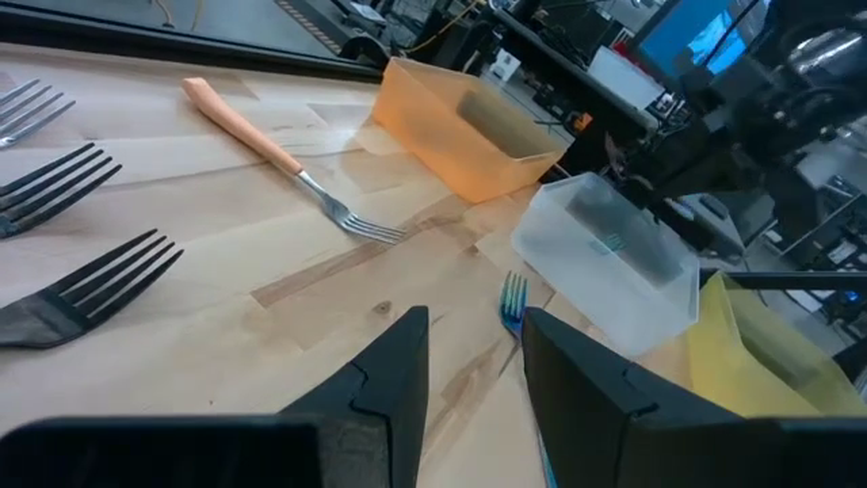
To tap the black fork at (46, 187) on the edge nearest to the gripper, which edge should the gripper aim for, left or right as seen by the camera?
right
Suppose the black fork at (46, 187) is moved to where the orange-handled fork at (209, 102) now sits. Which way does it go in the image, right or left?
right
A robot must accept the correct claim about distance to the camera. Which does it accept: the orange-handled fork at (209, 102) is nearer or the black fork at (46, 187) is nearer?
the black fork is nearer
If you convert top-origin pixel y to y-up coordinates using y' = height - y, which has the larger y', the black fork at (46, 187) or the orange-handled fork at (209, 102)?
the orange-handled fork
